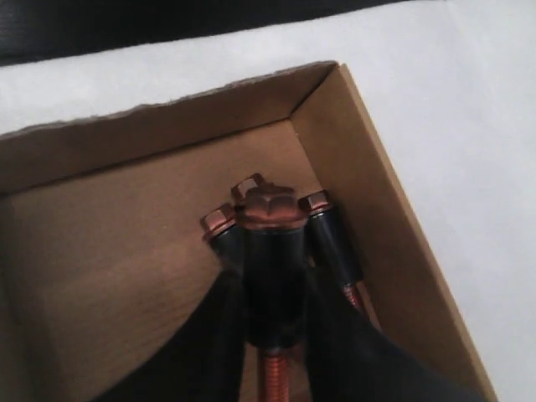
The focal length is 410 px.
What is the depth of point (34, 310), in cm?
15.7
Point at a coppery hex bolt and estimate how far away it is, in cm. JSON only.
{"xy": [315, 203], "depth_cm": 18.9}
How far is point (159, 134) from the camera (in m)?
0.166
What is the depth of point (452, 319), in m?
0.154
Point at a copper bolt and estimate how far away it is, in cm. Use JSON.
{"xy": [272, 362], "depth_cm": 11.0}
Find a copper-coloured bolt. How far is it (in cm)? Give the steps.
Location: (220, 219)
Edge pixels: (204, 230), (233, 211)
Size in pixels = sqrt((233 - 204)^2 + (230 - 211)^2) = 35 px
Actual size: about 1.5 cm
Distance from the camera = focal length * actual size / size in pixels = 410 * 1.5 / 35 = 17.6 cm
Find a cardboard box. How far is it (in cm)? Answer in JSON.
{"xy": [109, 265], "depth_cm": 16.9}
